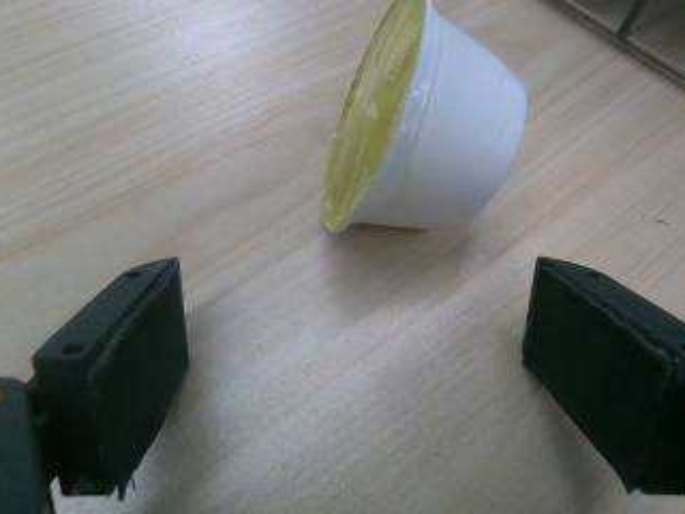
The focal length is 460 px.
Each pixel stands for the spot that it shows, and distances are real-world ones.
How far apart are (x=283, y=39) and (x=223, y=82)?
0.028 meters

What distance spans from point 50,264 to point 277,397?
6.7cm

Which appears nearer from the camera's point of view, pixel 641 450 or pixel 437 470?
pixel 641 450

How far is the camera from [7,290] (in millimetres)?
108

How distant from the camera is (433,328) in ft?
0.365

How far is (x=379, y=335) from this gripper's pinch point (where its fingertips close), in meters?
0.014

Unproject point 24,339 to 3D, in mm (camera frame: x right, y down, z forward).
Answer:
(-74, 19, 103)

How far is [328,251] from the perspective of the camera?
0.119 meters

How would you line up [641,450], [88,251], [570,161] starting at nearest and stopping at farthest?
[641,450] → [88,251] → [570,161]

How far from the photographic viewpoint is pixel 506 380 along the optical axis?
0.350 feet

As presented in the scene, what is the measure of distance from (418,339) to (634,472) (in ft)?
0.164

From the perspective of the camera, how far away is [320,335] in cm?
10.9

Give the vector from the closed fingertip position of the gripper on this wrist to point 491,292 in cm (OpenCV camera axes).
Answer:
(3.4, 0.2, 0.4)

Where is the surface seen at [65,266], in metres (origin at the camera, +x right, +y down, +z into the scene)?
(-0.070, 0.002, 0.112)

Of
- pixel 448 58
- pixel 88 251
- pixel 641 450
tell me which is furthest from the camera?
pixel 88 251

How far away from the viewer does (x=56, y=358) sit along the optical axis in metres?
0.058

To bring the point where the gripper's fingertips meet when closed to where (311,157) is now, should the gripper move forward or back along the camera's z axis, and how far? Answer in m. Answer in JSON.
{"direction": "forward", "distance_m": 0.021}

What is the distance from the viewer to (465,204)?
10.4cm

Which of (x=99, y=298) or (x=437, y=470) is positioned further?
(x=437, y=470)

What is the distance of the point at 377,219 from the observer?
0.106 metres

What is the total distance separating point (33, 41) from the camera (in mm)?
150

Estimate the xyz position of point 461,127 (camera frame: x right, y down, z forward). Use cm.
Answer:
(2.3, -2.5, 9.3)

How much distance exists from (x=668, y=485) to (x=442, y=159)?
0.063 m

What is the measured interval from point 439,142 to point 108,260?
8.5cm

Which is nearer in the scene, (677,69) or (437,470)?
(437,470)

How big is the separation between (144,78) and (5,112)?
43 mm

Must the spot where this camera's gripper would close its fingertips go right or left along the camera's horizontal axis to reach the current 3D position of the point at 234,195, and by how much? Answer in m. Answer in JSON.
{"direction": "left", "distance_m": 0.032}
